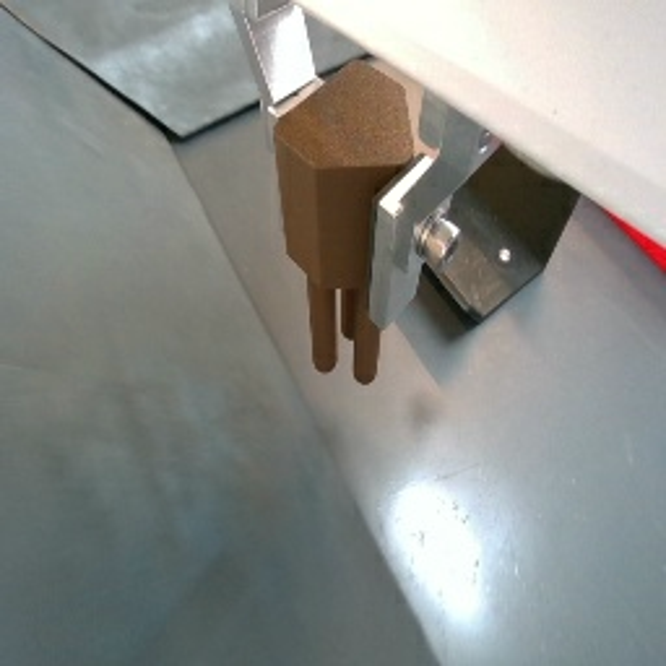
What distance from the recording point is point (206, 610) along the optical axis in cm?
15.7

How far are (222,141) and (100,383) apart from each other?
0.291m

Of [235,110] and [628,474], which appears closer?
[628,474]

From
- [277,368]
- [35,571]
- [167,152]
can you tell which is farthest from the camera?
[167,152]

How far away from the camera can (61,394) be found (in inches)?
6.75

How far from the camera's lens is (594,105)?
0.199 feet

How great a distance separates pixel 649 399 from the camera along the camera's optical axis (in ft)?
0.961

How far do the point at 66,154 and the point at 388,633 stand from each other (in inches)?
12.22

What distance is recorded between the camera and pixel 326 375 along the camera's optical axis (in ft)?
1.002

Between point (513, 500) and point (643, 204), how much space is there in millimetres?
238

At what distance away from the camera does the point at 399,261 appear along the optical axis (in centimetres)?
11.9

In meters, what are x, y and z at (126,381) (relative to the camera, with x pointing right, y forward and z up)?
(-0.098, 0.198, -0.018)

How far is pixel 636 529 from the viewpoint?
255 millimetres

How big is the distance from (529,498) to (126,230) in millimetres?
301

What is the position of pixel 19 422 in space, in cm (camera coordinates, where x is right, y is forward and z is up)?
(-11.7, 15.4, -2.6)

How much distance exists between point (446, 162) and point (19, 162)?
0.868ft

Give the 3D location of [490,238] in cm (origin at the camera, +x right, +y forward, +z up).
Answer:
(14.4, 35.2, 6.2)

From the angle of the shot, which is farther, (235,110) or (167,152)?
(235,110)

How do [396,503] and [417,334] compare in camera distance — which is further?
[417,334]

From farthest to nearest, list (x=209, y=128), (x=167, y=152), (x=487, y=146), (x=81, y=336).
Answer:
(x=209, y=128) → (x=167, y=152) → (x=81, y=336) → (x=487, y=146)

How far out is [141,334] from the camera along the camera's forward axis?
22.4cm

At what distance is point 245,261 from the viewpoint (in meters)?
0.354
